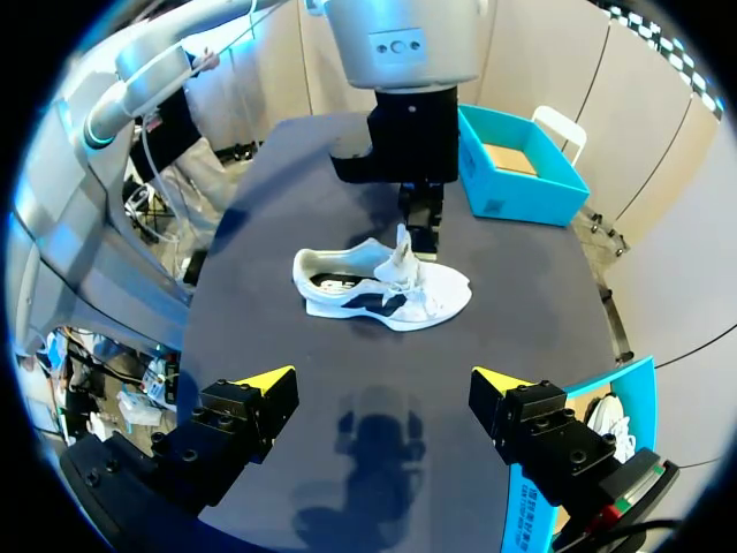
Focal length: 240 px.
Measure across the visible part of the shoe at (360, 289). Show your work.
True span ~ 25.1 cm
Endpoints: (306, 303), (448, 267)
Apparent span = sqrt((448 - 306)**2 + (303 - 267)**2) = 146 px
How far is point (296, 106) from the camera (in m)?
1.591
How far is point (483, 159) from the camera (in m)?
0.442
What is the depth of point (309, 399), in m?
0.349
